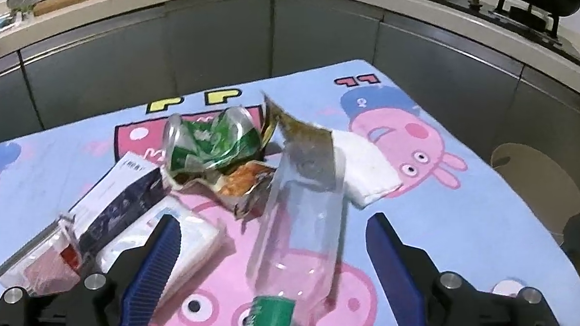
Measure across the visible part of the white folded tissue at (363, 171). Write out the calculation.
Physical size: about 9.5 cm
Endpoints: (334, 129), (382, 198)
Size in the image = sqrt((382 - 334)^2 + (198 - 129)^2) = 84 px
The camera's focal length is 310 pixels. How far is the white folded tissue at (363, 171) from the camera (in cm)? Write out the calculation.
Depth = focal length * physical size / size in the image = 310 * 9.5 / 84 = 35.1 cm
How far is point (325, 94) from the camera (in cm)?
47.1
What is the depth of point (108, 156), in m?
0.351
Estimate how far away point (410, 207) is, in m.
0.304
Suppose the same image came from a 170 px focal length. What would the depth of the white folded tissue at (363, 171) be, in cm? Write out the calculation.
Depth = focal length * physical size / size in the image = 170 * 9.5 / 84 = 19.2 cm
